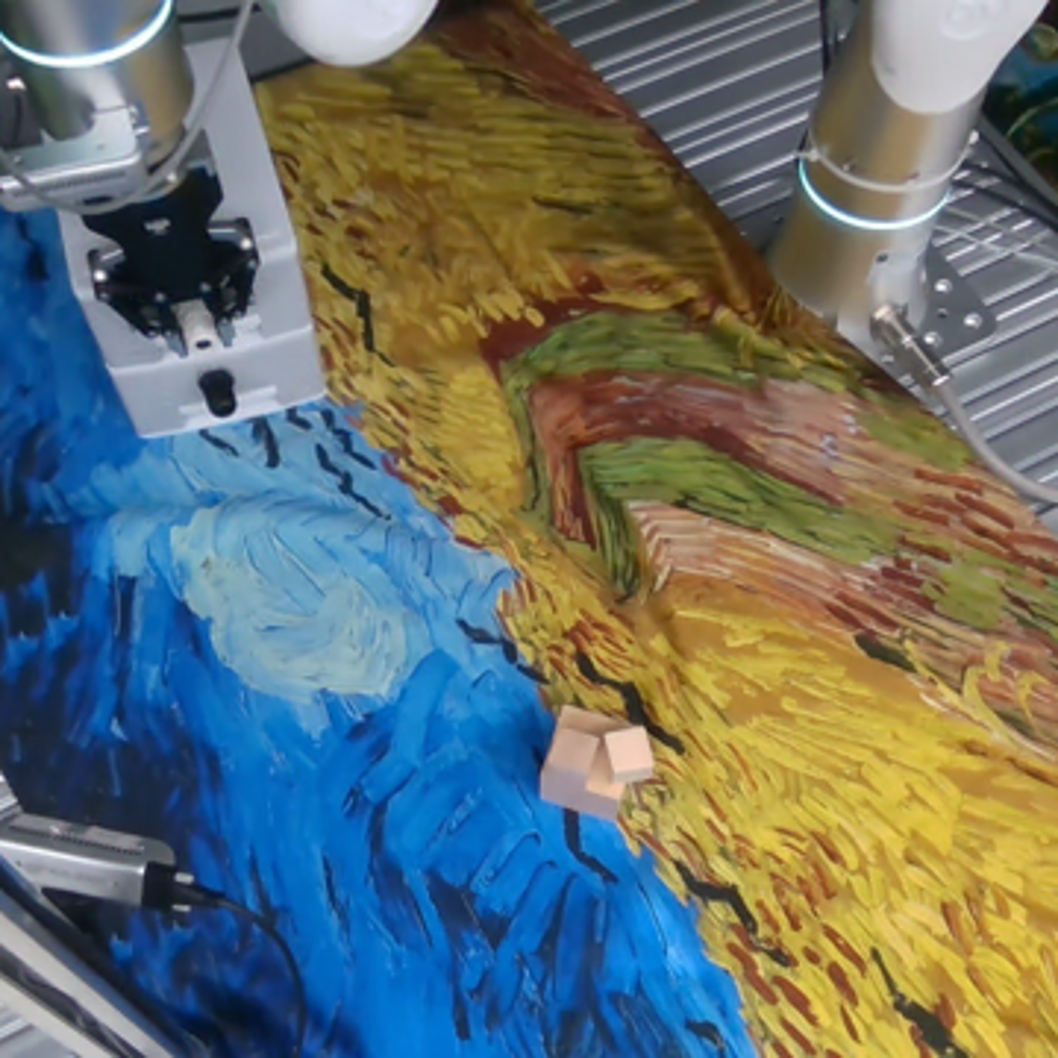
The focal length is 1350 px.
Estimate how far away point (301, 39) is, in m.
0.695
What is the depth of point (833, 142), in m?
1.053
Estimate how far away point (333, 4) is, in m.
0.677
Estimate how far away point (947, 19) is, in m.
0.908
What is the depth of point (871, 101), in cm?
99.5
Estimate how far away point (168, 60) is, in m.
0.786
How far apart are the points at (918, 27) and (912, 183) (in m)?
0.159
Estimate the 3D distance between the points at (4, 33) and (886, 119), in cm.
60.8
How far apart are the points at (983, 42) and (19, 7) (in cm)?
62.2
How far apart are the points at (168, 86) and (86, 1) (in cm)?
8.6
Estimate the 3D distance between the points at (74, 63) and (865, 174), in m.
0.594
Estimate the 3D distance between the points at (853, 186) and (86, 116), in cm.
58.5
